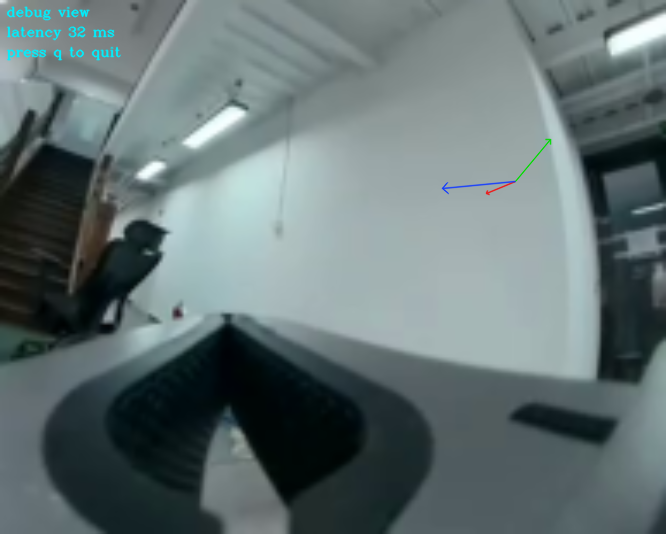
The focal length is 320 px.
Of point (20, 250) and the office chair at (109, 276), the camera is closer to the office chair at (109, 276).
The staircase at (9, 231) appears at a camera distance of 2.39 m.
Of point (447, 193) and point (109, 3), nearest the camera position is point (447, 193).
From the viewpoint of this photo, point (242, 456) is 1.46 m away.
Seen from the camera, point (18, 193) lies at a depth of 2.76 m.
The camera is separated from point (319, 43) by 2.01 m.
